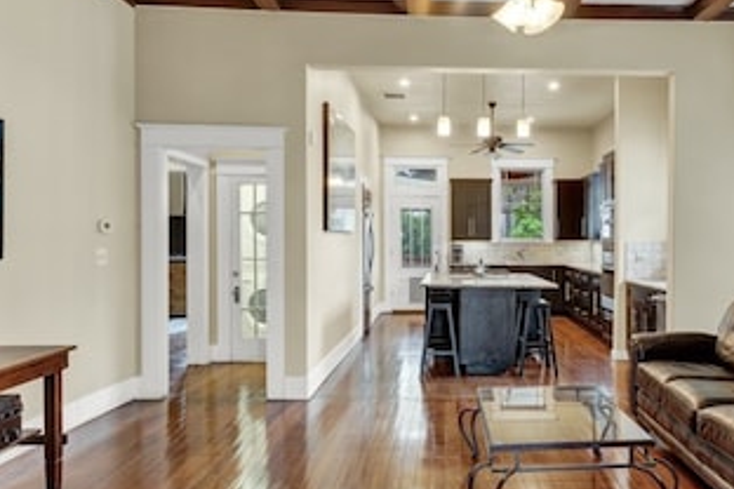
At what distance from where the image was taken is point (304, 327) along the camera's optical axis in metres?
5.31

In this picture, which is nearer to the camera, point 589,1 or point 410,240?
point 589,1

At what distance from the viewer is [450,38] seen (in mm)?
5161

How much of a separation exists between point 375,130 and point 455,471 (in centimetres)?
699

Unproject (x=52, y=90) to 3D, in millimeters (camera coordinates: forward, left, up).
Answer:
(4488, 1882, 954)

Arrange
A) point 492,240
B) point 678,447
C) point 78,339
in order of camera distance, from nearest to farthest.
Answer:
point 678,447 < point 78,339 < point 492,240

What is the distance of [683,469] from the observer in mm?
3391

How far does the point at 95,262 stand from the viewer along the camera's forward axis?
496cm

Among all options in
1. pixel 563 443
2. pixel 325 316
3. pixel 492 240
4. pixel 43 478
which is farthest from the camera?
pixel 492 240

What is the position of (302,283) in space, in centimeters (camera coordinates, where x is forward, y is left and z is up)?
(530, 46, -31)

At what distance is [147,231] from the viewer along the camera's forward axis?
5.49 metres

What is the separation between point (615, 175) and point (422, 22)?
313cm

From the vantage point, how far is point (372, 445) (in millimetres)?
4053

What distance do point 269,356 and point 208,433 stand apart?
883 mm

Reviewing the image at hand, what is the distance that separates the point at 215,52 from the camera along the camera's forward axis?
540 cm

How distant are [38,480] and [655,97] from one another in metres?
6.31

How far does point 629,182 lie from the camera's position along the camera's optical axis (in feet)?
22.1

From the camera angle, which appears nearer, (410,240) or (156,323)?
(156,323)

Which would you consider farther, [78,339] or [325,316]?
[325,316]

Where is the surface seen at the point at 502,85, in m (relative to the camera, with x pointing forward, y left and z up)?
(7.52, -1.63, 1.87)

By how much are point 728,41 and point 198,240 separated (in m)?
5.17

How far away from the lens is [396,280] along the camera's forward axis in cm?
1088

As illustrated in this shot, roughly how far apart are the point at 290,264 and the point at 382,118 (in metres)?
4.97
